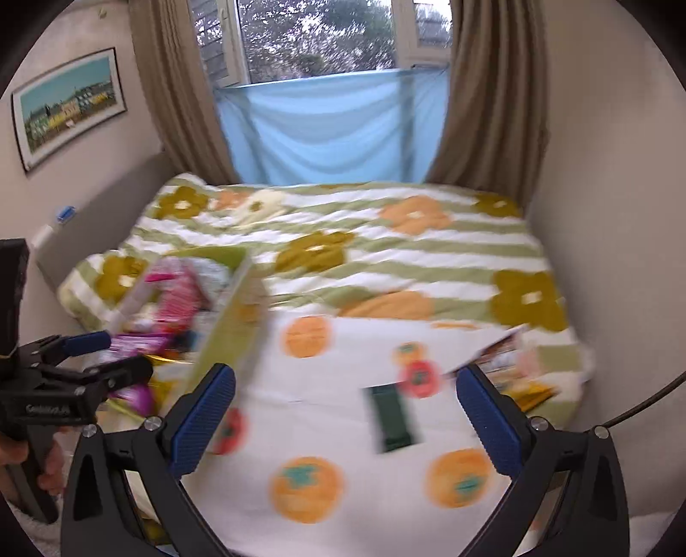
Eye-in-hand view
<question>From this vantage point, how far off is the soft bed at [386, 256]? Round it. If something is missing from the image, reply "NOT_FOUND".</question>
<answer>About 83 centimetres from the camera.</answer>
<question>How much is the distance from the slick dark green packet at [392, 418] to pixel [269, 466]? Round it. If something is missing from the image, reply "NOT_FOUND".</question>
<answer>Straight line: 18 centimetres.</answer>
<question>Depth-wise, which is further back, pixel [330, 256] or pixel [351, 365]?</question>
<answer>Pixel [330, 256], it's more distant.</answer>
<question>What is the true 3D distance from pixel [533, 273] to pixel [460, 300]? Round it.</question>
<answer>They're about 30 centimetres apart.</answer>
